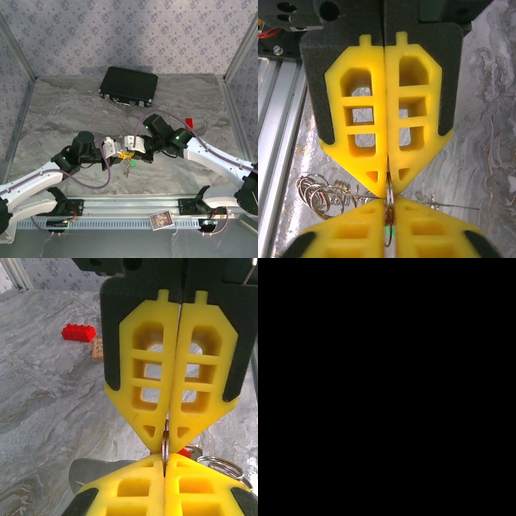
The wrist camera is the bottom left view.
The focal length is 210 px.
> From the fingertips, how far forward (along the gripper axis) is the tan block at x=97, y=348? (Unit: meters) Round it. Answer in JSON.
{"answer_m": 0.33}
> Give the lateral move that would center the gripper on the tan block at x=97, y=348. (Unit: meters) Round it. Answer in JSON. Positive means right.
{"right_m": -0.13}
